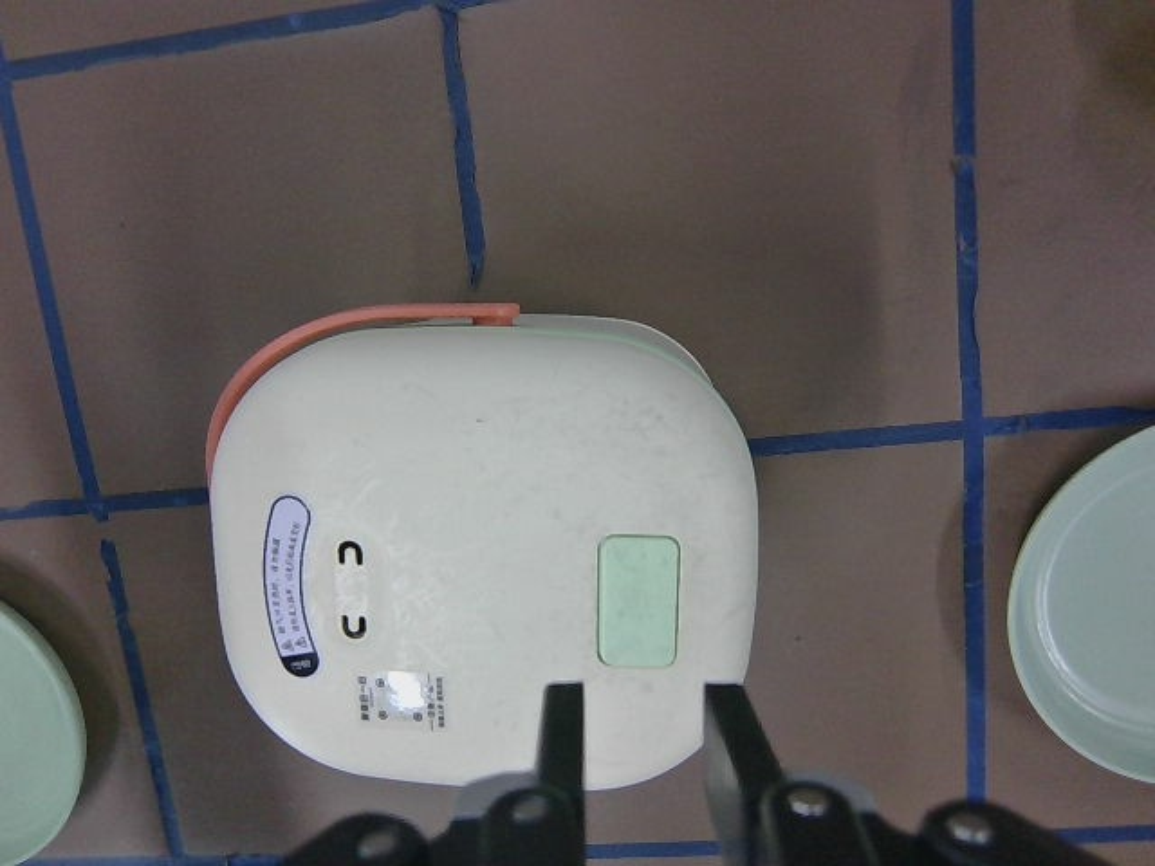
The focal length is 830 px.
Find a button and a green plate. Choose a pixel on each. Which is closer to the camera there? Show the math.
Button: at (639, 567), depth ≈ 26.2 cm
Green plate: at (1080, 617), depth ≈ 42.9 cm
Comparison: 26.2 < 42.9
Answer: button
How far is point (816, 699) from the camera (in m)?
0.464
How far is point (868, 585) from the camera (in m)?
0.448
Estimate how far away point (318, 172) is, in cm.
43.1
